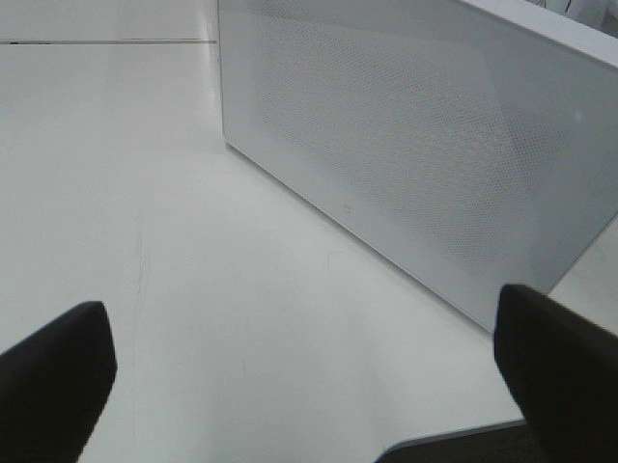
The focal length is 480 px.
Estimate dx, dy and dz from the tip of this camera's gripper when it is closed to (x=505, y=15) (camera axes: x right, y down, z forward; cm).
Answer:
(11.0, -13.9, 14.5)

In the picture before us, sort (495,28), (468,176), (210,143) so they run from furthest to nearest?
(210,143) → (468,176) → (495,28)

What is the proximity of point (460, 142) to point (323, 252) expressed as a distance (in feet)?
0.60

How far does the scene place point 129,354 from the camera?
1.237 feet

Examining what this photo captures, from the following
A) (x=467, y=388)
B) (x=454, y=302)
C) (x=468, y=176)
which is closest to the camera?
(x=468, y=176)

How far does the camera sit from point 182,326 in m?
0.40

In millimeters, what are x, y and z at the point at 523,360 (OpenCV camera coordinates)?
(49, 34, 109)

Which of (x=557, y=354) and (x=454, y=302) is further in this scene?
(x=454, y=302)

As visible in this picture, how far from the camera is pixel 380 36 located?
0.32 meters

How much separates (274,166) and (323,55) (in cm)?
15.7

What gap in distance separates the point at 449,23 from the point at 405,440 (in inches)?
11.33

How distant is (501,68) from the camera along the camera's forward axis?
278 mm

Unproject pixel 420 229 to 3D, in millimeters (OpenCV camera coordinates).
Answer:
(94, 15, 397)

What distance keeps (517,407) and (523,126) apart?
224mm

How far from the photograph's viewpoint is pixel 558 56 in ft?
0.83

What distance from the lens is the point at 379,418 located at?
0.36 meters

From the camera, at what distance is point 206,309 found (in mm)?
409

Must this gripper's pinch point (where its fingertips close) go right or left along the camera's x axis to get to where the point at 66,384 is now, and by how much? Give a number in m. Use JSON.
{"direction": "left", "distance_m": 0.050}

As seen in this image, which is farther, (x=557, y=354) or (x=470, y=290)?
(x=470, y=290)

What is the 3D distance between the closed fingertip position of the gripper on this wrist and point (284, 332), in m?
0.29

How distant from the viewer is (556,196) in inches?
11.70

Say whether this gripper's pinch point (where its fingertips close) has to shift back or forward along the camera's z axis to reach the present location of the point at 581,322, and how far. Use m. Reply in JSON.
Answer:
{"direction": "back", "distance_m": 0.024}

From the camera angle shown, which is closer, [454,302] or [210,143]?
[454,302]

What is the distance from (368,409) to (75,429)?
297 mm

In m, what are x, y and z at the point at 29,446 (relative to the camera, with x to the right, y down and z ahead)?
(-0.050, 0.043, 0.086)

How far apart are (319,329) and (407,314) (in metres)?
0.08

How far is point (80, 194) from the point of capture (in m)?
0.48
